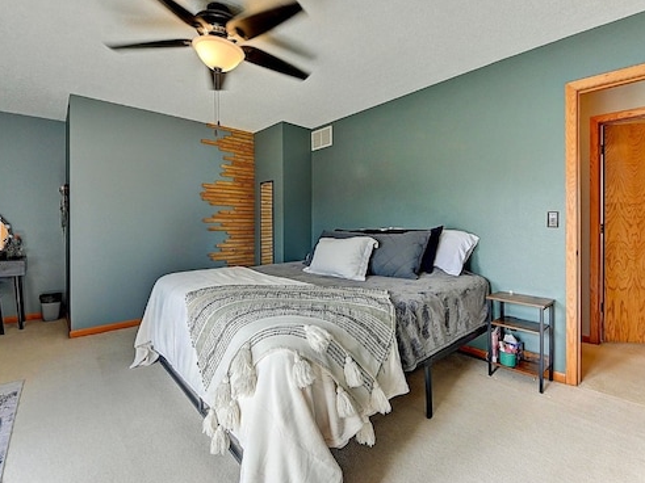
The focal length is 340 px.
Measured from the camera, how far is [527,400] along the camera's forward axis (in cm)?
223

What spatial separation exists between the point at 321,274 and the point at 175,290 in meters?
1.18

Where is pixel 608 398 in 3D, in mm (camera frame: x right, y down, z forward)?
(1928, 1052, 2243)

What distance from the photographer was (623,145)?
3.22 meters

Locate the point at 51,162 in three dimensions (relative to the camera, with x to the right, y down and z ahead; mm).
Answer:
(-3491, -1035, 4431)

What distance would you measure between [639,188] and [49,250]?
267 inches

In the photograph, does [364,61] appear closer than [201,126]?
Yes

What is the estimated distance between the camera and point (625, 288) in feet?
10.8

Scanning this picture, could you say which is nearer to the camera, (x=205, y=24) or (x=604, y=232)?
(x=205, y=24)

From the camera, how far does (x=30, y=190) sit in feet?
14.2

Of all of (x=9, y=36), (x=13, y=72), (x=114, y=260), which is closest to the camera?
(x=9, y=36)

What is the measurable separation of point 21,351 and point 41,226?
1.83 m

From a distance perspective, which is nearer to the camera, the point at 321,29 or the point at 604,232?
the point at 321,29

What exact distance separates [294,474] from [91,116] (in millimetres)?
4083

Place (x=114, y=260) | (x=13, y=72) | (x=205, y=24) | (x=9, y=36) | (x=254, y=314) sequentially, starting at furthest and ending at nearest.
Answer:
(x=114, y=260), (x=13, y=72), (x=9, y=36), (x=205, y=24), (x=254, y=314)

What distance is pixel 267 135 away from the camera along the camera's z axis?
4752 mm

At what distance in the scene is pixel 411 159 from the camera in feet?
11.5

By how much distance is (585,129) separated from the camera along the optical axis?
313cm

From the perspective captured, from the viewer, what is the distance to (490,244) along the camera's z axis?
291 centimetres

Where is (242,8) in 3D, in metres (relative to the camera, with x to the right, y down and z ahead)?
(-0.50, -1.47, 2.09)

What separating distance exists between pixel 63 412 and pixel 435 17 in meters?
3.48

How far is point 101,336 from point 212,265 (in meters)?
1.49

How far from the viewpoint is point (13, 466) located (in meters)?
1.72
